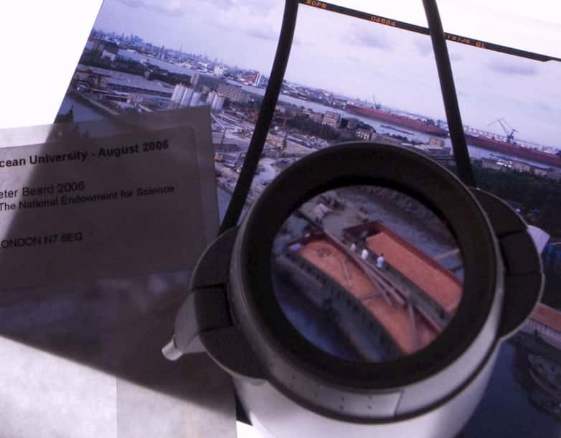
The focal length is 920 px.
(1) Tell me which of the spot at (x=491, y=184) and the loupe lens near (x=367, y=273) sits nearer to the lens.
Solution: loupe lens near (x=367, y=273)
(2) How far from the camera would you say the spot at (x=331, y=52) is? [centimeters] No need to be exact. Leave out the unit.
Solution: 20
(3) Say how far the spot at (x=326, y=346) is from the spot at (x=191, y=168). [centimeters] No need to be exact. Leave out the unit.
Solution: 6
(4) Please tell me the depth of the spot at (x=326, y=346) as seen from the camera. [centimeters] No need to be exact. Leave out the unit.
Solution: 14
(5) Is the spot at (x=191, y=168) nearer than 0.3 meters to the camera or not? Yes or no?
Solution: Yes.
